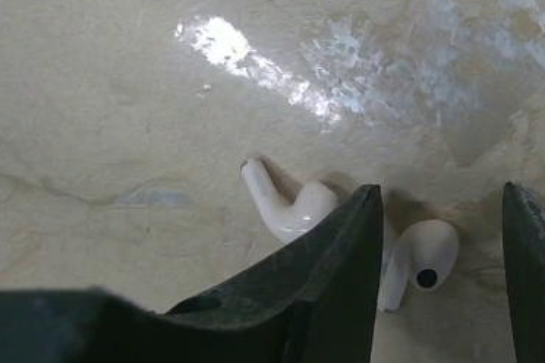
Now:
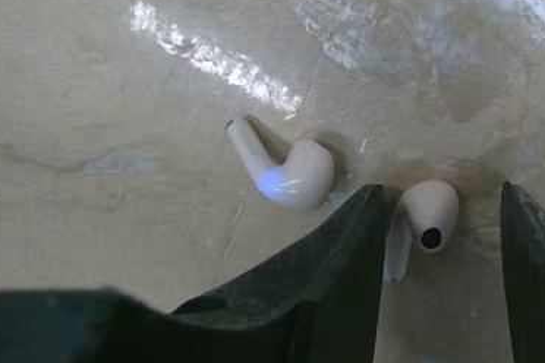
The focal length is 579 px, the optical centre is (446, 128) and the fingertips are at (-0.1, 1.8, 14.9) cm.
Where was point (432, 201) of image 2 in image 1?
[433, 239]
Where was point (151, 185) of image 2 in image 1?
[173, 219]
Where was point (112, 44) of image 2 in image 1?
[139, 87]
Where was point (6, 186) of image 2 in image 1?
[45, 217]
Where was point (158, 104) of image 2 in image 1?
[181, 144]
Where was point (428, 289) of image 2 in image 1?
[431, 326]
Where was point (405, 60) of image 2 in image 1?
[409, 105]
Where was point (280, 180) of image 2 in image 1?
[290, 220]
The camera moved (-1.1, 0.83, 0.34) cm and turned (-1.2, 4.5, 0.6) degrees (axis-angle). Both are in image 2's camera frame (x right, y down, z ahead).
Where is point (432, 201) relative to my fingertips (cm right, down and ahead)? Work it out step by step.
In image 1: (433, 239)
Lens distortion: small
Corrected for the turn = (433, 239) rotated by (1.2, -4.5, -0.6) degrees = (389, 227)
Disparity in x = 389 - 432 = -43 px
Pixels from centre = 389 - 446 = -57 px
Depth = (focal length * move right - pixels from centre * move ahead) / disparity = (579 * (-1.1) - (-57) * 0.34) / (-43) = (-636.9 - (-19.38)) / (-43) = -617.52 / (-43) = 14.4 cm
Right of the camera = (x - centre x) * depth / focal length = (432 - 446) * 14.4 / 579 = -0.3 cm
Down from the camera = (y - centre y) * depth / focal length = (201 - 128) * 14.4 / 579 = 1.8 cm
Offset = (right, down, depth) - fingertips = (-0.3, 1.8, 14.4) - (-0.1, 1.8, 14.9) = (-0.2, 0.0, -0.5) cm
Between the fingers? yes
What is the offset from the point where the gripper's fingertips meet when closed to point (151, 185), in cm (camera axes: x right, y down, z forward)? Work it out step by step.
In image 1: (173, 219)
Lens distortion: small
Corrected for the turn = (173, 219) rotated by (1.2, -4.5, -0.6) degrees = (117, 213)
Disparity in x = 117 - 151 = -34 px
Pixels from centre = 117 - 446 = -329 px
Depth = (focal length * move right - pixels from centre * move ahead) / disparity = (579 * (-1.1) - (-329) * 0.34) / (-34) = (-636.9 - (-111.86)) / (-34) = -525.04 / (-34) = 15.4 cm
Right of the camera = (x - centre x) * depth / focal length = (151 - 446) * 15.4 / 579 = -7.8 cm
Down from the camera = (y - centre y) * depth / focal length = (185 - 128) * 15.4 / 579 = 1.5 cm
Offset = (right, down, depth) - fingertips = (-7.8, 1.5, 15.4) - (-0.1, 1.8, 14.9) = (-7.7, -0.3, 0.5) cm
Between the fingers? no
